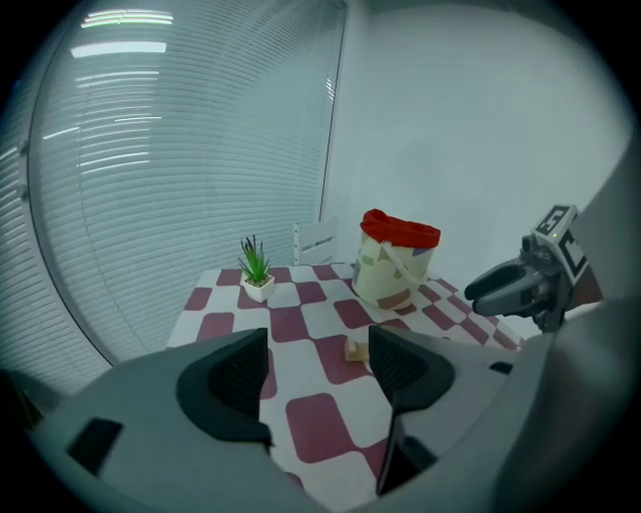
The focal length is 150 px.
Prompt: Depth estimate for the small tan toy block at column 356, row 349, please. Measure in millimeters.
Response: 214

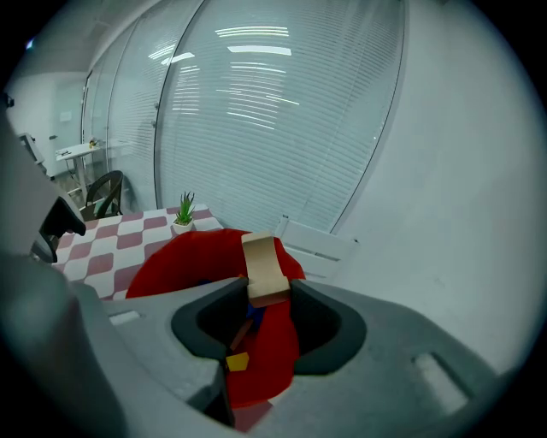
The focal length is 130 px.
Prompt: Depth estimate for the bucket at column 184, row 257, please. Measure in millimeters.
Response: 141

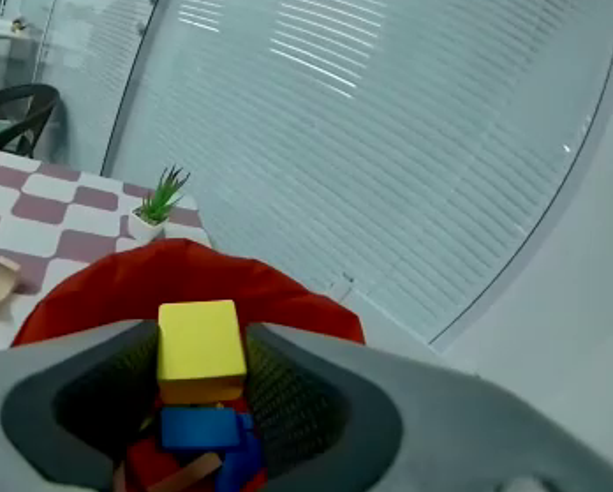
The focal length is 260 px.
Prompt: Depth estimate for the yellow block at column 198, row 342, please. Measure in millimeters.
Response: 105

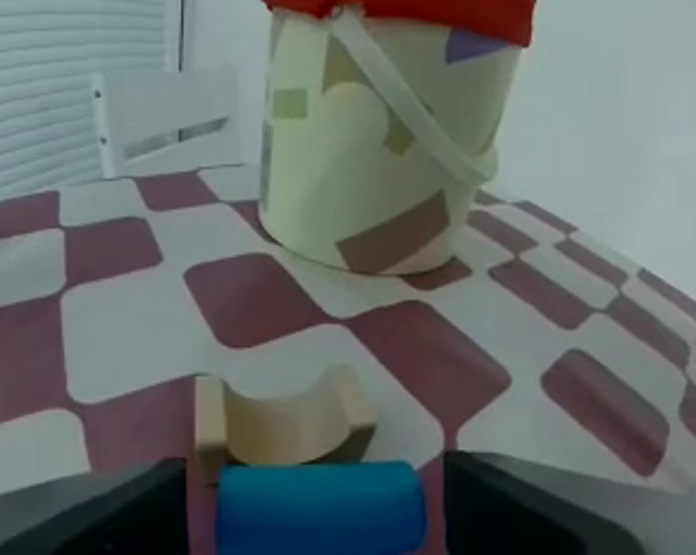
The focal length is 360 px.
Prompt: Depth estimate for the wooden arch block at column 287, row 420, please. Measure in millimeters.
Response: 133

